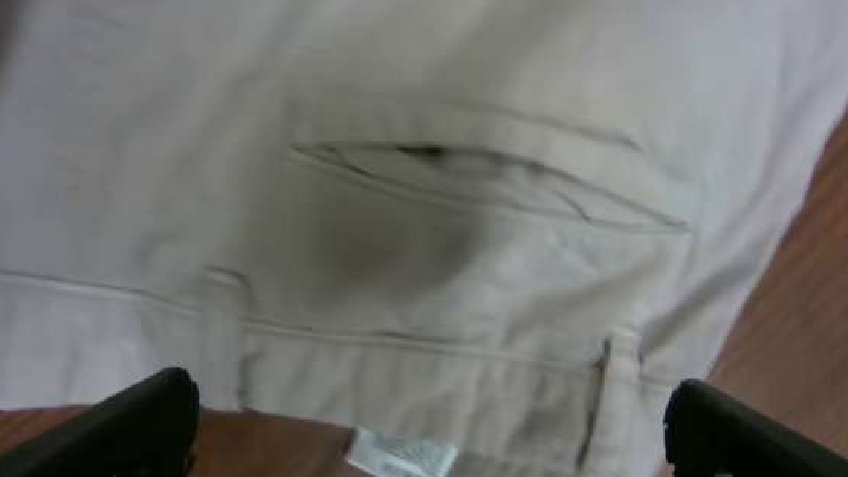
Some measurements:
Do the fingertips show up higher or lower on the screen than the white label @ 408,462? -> higher
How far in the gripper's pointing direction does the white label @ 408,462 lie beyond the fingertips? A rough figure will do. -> 0.05 m
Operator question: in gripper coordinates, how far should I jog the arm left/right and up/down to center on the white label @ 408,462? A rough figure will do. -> 0.01 m left and 0.09 m down
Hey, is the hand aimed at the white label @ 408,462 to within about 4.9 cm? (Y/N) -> N
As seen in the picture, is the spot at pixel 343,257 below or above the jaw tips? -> above
